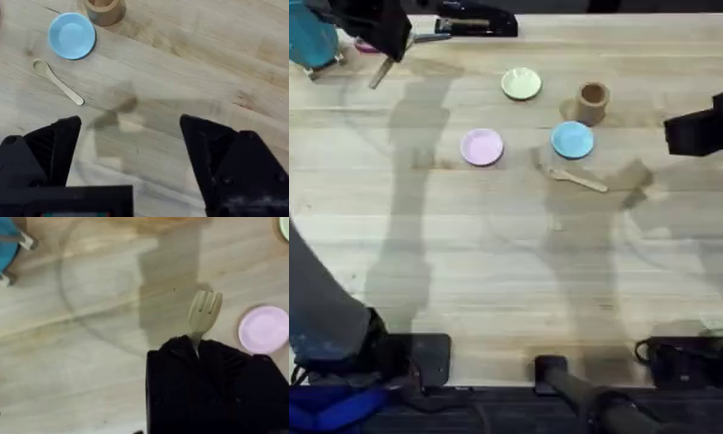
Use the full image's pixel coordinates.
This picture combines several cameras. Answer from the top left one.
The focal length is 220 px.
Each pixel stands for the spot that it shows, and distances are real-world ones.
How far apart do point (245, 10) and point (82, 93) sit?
0.329 meters

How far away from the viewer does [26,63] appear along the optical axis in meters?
0.366

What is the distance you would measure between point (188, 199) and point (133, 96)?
20.8cm

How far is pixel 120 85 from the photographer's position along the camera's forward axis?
384 millimetres

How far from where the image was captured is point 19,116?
14.36 inches

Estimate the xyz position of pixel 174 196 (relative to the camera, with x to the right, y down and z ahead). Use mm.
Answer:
(52, 155, 396)

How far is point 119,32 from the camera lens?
383 mm

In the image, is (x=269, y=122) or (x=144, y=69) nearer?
(x=144, y=69)

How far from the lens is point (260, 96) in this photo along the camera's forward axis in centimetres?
41.3

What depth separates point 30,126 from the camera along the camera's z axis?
0.367 m

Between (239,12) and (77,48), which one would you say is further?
(239,12)

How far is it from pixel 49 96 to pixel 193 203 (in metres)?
0.314

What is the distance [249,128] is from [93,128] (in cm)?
27.9

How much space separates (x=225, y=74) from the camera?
1.329 ft

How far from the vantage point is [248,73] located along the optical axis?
0.410m

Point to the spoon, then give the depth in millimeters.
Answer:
(58, 81), 370 millimeters

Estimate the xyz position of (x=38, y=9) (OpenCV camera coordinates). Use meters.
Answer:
(-0.183, -0.172, 0.367)
